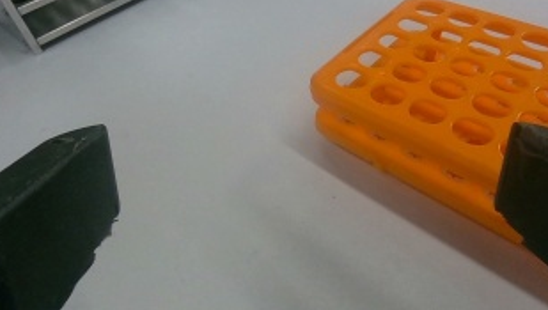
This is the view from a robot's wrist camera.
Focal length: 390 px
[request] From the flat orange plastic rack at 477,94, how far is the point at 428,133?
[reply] ~1.5 inches
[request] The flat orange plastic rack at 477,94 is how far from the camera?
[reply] About 7.6 inches from the camera.
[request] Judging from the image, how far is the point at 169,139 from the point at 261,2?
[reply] That's roughly 7.3 inches.
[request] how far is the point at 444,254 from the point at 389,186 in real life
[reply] About 1.8 inches apart.
